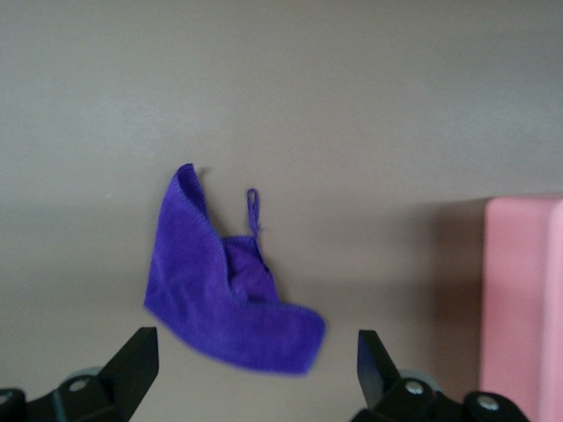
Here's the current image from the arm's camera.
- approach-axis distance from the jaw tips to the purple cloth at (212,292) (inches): 6
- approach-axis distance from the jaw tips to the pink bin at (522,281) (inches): 4
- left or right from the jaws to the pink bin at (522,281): right
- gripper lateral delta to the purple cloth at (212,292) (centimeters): left: 6
